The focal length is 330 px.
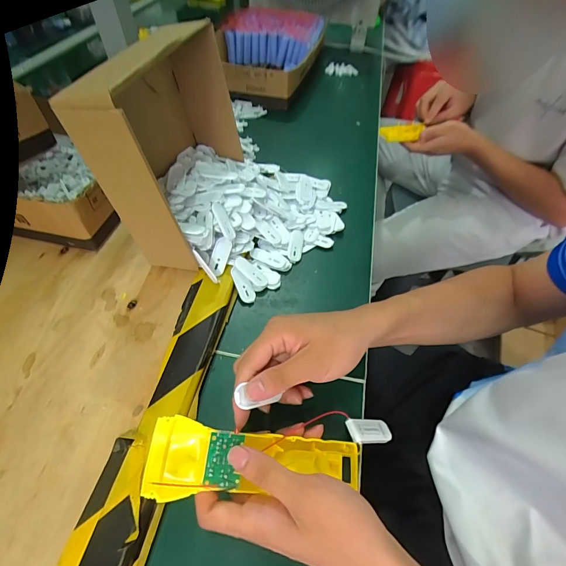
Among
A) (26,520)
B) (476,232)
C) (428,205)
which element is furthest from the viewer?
(428,205)

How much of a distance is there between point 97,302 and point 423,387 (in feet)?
1.311

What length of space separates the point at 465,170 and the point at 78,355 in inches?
33.82

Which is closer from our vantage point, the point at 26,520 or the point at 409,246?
the point at 26,520

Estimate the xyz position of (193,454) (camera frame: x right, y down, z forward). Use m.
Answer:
(-0.067, 0.129, 0.250)

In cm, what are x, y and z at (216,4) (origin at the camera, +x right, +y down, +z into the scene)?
(-24.7, -103.5, 124.1)

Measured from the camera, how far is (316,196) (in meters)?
0.517

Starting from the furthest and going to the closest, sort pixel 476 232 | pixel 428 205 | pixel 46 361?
pixel 428 205
pixel 476 232
pixel 46 361

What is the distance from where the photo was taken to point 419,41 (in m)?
2.055

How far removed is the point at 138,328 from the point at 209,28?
1.086 feet

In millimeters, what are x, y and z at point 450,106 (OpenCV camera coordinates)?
(364, -385, 725)

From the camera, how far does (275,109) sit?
708mm

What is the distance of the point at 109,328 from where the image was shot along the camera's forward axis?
0.357 meters

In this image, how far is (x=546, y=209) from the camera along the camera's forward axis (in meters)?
0.645

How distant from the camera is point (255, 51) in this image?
0.792 m

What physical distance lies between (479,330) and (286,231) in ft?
0.864

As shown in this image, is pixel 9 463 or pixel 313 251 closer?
pixel 9 463

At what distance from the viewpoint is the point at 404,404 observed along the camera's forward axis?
15.96 inches

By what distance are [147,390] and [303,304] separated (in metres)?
0.191

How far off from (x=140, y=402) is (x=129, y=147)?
8.87 inches

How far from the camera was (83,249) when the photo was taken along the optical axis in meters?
0.423

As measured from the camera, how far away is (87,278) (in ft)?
1.314
